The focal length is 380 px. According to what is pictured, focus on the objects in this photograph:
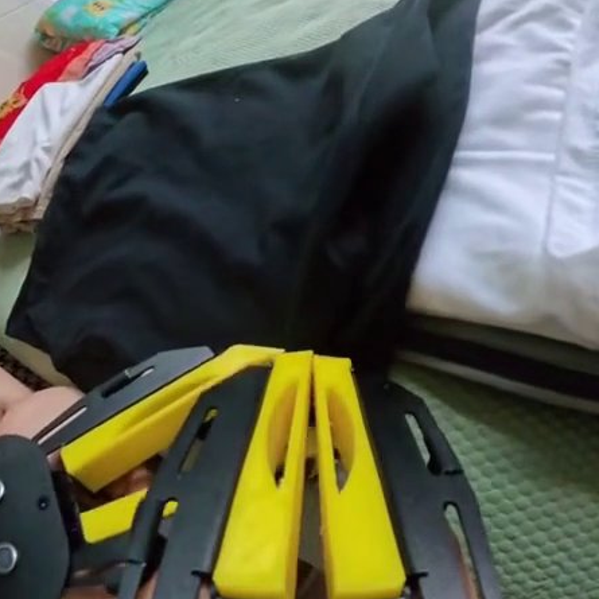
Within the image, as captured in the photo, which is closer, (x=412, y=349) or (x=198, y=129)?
(x=412, y=349)

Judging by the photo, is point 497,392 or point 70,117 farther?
point 70,117

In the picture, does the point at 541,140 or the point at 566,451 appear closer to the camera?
the point at 566,451

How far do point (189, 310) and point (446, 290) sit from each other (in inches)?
7.23

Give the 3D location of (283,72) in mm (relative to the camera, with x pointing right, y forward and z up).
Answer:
(-19, 361, 236)

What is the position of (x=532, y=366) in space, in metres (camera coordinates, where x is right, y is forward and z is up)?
(0.094, 0.132, -0.024)

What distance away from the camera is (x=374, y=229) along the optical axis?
0.18m

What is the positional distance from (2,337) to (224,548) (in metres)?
0.64

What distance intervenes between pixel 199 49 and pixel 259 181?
1.248 ft

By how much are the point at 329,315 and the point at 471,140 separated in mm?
117

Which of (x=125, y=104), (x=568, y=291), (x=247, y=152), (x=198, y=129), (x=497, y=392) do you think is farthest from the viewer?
(x=125, y=104)

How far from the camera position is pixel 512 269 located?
0.434 feet

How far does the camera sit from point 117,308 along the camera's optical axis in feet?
1.03

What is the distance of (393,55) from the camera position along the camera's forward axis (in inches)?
7.53

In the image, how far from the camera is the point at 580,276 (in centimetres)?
9.9

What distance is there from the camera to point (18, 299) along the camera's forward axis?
441 mm

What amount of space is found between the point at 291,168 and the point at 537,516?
0.27 meters

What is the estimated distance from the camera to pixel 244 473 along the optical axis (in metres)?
0.07

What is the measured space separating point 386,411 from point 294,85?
13.64 inches

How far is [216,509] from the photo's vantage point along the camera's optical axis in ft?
0.21

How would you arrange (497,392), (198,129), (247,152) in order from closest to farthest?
1. (497,392)
2. (247,152)
3. (198,129)

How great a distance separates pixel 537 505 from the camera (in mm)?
122

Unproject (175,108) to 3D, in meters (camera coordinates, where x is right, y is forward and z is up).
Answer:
(-0.145, 0.411, 0.228)
